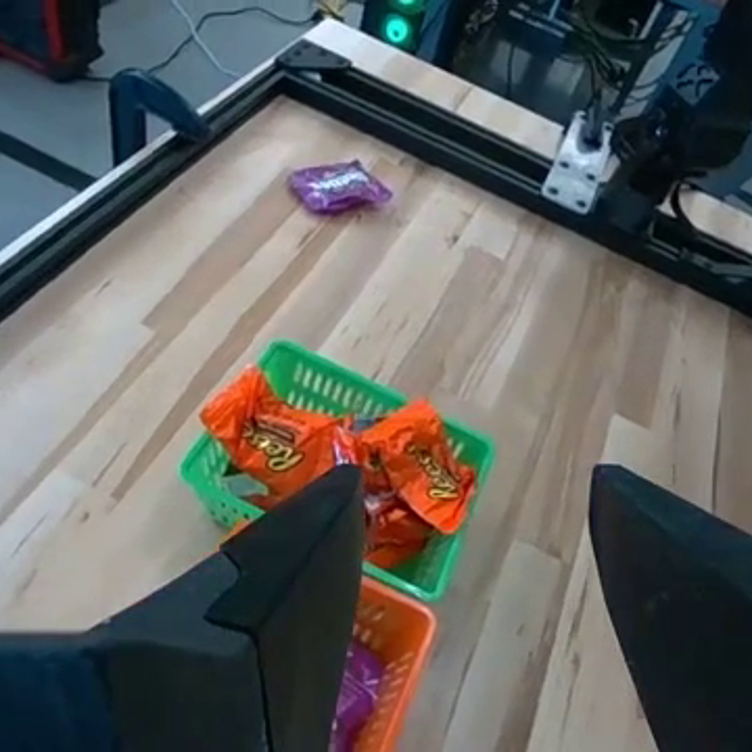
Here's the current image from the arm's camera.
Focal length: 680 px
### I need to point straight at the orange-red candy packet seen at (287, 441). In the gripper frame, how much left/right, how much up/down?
8.7 cm to the left, 10.3 cm down

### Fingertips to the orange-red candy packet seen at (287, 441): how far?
27.8 cm

